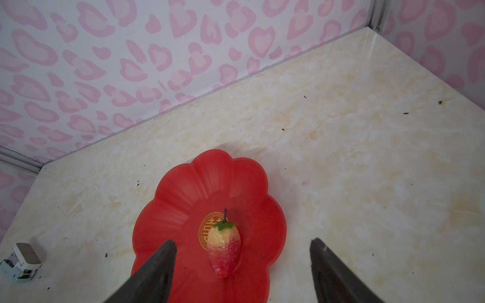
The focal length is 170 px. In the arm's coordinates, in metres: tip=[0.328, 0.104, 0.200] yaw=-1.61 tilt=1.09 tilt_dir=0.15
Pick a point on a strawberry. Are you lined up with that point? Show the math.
Strawberry: pixel (224, 252)
Going straight down, the gripper lands at: (278, 261)
Gap right in the picture ≈ -0.074 m
Gap up in the picture ≈ 0.012 m
Picture right, in the arm's axes = (cos(yaw), sin(yaw)) = (cos(-1.61), sin(-1.61)) = (-0.039, -0.999)
Picture up, in the arm's axes = (-sin(yaw), cos(yaw)) = (0.999, -0.039)
Move = gap right * picture right + gap up * picture up = -0.074 * (-0.039, -0.999) + 0.012 * (0.999, -0.039) = (0.015, 0.073) m
Goal = tip + move = (0.328, 0.104) + (0.015, 0.073) = (0.343, 0.177) m
Distance to move = sqrt(0.015^2 + 0.073^2) = 0.075 m
Lined up (within 0.02 m)? 0.075 >= 0.02, so no
